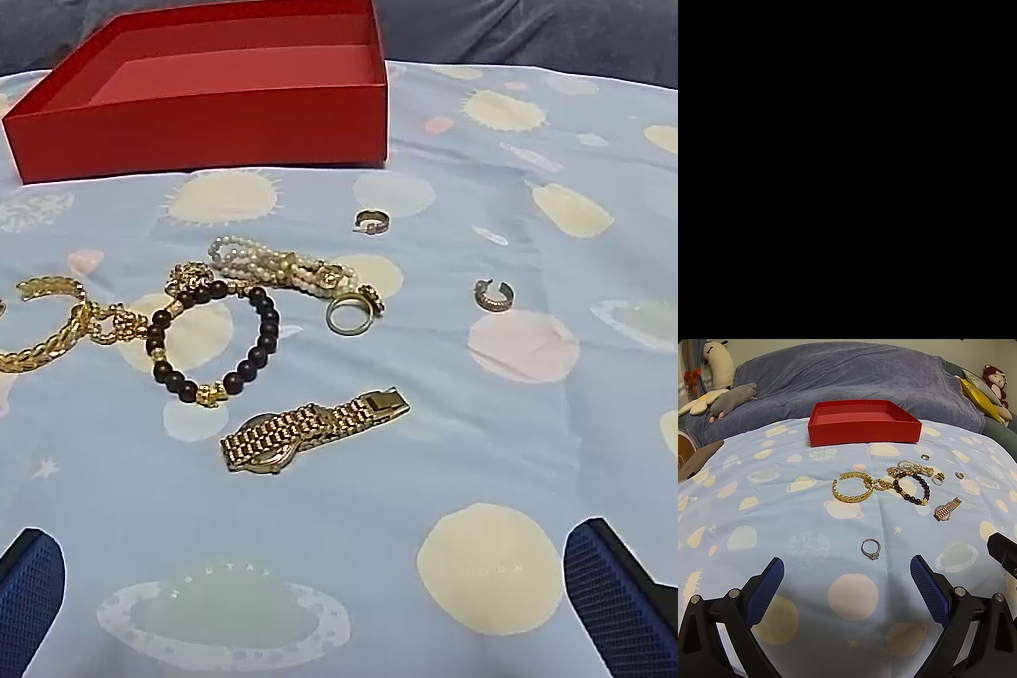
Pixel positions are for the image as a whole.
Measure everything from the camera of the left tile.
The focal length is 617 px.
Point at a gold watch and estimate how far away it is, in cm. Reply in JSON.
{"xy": [309, 434], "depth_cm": 22.1}
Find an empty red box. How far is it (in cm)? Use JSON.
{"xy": [209, 99], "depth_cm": 32.8}
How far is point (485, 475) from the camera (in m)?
0.20
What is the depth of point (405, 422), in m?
0.22
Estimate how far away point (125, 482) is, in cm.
20.8
